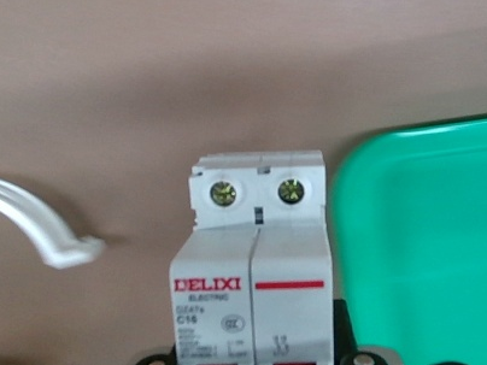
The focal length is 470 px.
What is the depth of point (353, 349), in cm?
12.4
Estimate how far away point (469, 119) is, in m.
0.254
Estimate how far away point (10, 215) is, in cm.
25.5
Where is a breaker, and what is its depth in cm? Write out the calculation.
Position in the image: (252, 290)
Opposite edges: (171, 292), (332, 281)
Span in pixels = √((332 − 171)² + (292 − 281)²) = 161 px
True span ≈ 3.9 cm
Distance = focal length × true span / span in pixels = 470 × 3.9 / 161 = 11.4 cm
